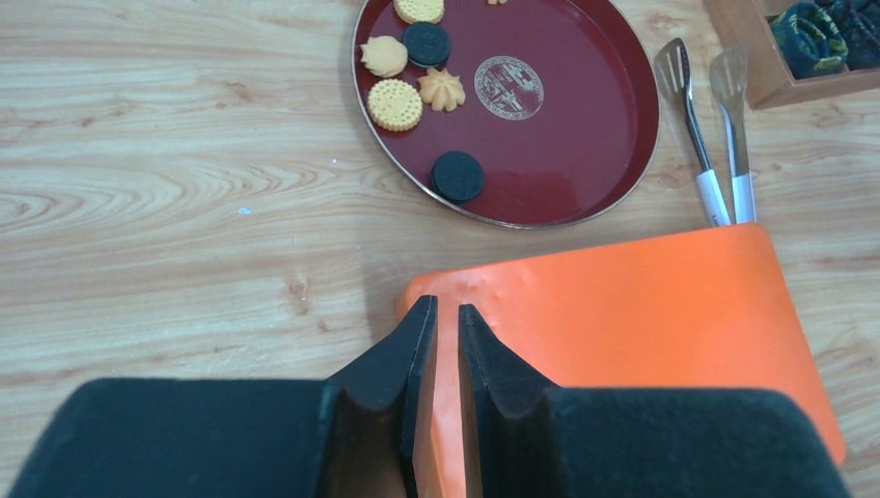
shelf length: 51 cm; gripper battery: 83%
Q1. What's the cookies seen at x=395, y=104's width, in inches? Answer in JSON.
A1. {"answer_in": 1.9}

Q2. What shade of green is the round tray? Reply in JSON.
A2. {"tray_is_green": false, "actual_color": "dark red"}

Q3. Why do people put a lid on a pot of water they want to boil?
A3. A lid traps heat and steam, so the water boils sooner.

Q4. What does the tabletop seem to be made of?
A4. Wood or wood-look laminate

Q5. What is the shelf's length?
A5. The shelf's length is given as 51 cm.

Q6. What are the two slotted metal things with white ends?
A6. Kitchen tongs or serving utensils

